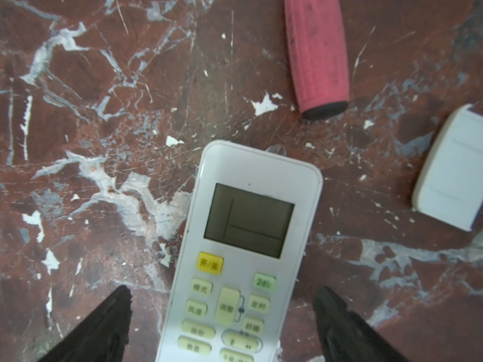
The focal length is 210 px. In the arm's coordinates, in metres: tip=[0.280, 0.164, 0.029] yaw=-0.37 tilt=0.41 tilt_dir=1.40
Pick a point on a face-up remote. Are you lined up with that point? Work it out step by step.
Face-up remote: pixel (246, 246)
Where the gripper would land: (218, 291)
Offset right in the picture: about 0.013 m
Offset up in the picture: about 0.020 m
Picture right, in the arm's axes = (cos(yaw), sin(yaw)) = (cos(-0.37), sin(-0.37)) = (0.932, -0.362)
Picture up, in the arm's axes = (-sin(yaw), cos(yaw)) = (0.362, 0.932)
Move = offset right * picture right + offset up * picture up = 0.013 * (0.932, -0.362) + 0.020 * (0.362, 0.932) = (0.019, 0.014) m
Target = tip + move = (0.280, 0.164) + (0.019, 0.014) = (0.299, 0.178) m
Length of the move = sqrt(0.019^2 + 0.014^2) = 0.024 m
Lined up (within 0.02 m)? 0.024 >= 0.02, so no
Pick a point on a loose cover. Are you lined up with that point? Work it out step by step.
Loose cover: pixel (461, 174)
Where the gripper would land: (218, 291)
Offset right in the picture: about 0.115 m
Offset up in the picture: about 0.050 m
Picture right, in the arm's axes = (cos(yaw), sin(yaw)) = (cos(-0.37), sin(-0.37)) = (0.932, -0.362)
Picture up, in the arm's axes = (-sin(yaw), cos(yaw)) = (0.362, 0.932)
Move = offset right * picture right + offset up * picture up = 0.115 * (0.932, -0.362) + 0.050 * (0.362, 0.932) = (0.125, 0.005) m
Target = tip + move = (0.280, 0.164) + (0.125, 0.005) = (0.405, 0.169) m
Length of the move = sqrt(0.125^2 + 0.005^2) = 0.125 m
Lined up (within 0.02 m)? 0.125 >= 0.02, so no
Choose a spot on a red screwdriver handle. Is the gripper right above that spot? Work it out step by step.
Red screwdriver handle: pixel (316, 50)
Where the gripper would land: (218, 291)
Offset right in the picture: about 0.041 m
Offset up in the picture: about 0.097 m
Picture right, in the arm's axes = (cos(yaw), sin(yaw)) = (cos(-0.37), sin(-0.37)) = (0.932, -0.362)
Picture up, in the arm's axes = (-sin(yaw), cos(yaw)) = (0.362, 0.932)
Move = offset right * picture right + offset up * picture up = 0.041 * (0.932, -0.362) + 0.097 * (0.362, 0.932) = (0.073, 0.076) m
Target = tip + move = (0.280, 0.164) + (0.073, 0.076) = (0.353, 0.240) m
Length of the move = sqrt(0.073^2 + 0.076^2) = 0.105 m
Lined up (within 0.02 m)? 0.105 >= 0.02, so no
